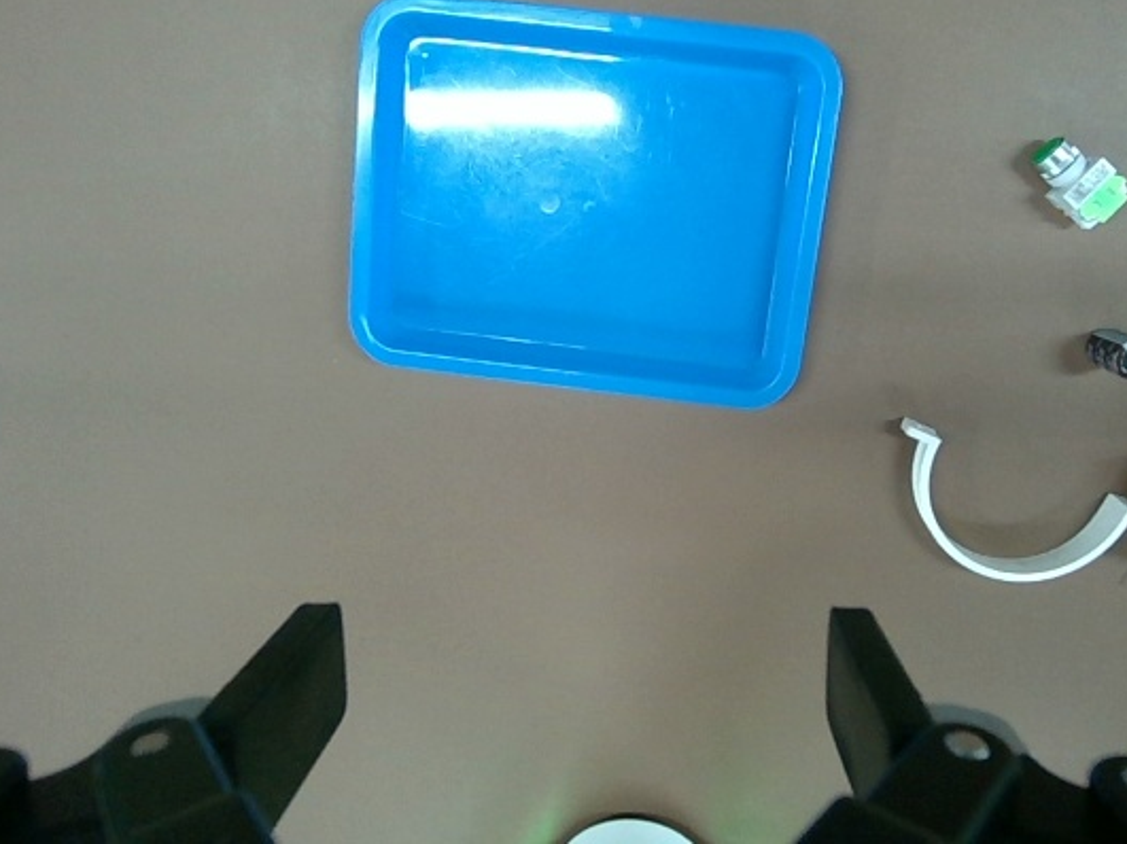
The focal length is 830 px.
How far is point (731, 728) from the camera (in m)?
0.686
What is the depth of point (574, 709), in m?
0.690
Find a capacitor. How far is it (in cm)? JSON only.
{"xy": [1123, 355], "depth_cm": 56.3}
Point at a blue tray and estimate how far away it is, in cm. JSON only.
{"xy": [591, 196], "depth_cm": 60.3}
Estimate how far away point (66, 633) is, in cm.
70.0
